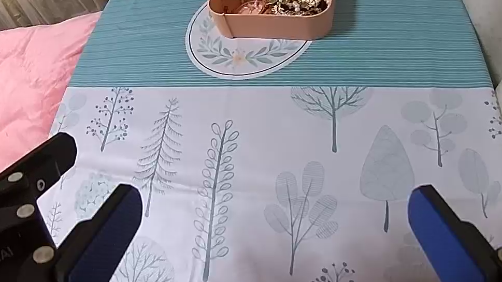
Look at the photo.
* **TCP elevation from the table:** 20 cm.
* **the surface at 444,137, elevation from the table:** 0 cm.
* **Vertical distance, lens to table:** 33 cm.
